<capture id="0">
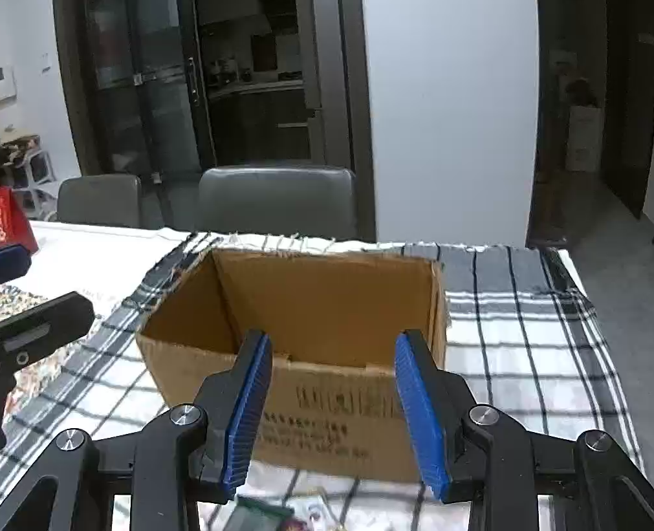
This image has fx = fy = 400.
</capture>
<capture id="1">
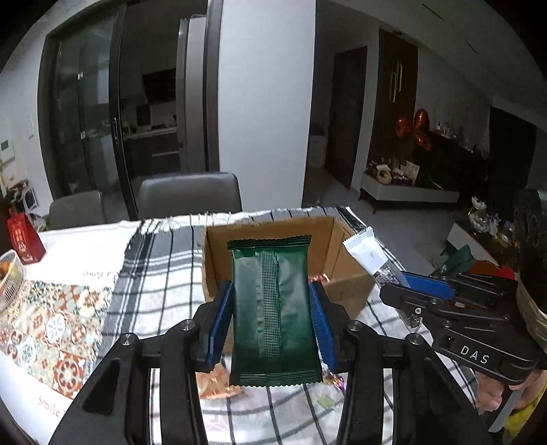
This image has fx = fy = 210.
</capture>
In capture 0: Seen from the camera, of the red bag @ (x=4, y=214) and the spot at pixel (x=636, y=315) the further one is the spot at pixel (x=636, y=315).
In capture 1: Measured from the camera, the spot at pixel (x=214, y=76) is 0.97 m away.
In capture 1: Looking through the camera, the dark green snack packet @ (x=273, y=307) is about 0.11 m away.
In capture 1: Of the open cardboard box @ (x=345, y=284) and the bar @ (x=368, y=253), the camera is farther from the open cardboard box.
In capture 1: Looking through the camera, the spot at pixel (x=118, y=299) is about 0.35 m away.
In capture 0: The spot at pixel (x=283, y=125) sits 3.43 m from the camera.
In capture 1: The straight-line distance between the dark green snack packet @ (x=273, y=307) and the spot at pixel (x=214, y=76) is 1.34 m.
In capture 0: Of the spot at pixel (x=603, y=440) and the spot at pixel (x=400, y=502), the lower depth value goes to the spot at pixel (x=603, y=440).
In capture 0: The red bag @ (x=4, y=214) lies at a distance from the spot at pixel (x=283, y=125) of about 2.96 m.
